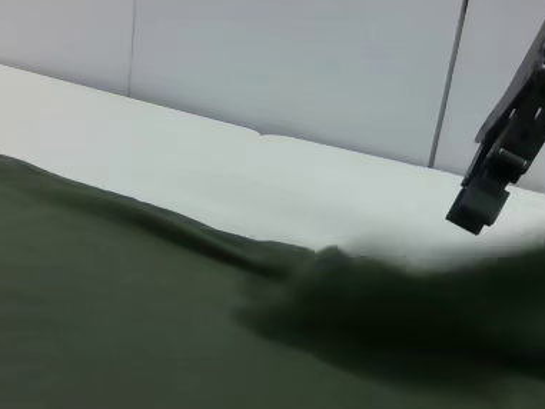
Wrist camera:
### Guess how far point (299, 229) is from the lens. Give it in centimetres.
About 68.0 cm from the camera.

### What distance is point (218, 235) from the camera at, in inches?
I'd estimate 24.3 in.

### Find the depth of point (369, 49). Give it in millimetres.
It's 923 mm away.

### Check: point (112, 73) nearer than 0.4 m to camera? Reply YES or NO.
NO

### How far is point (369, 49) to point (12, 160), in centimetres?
Just about 39.6 cm.

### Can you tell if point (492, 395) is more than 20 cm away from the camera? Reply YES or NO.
YES

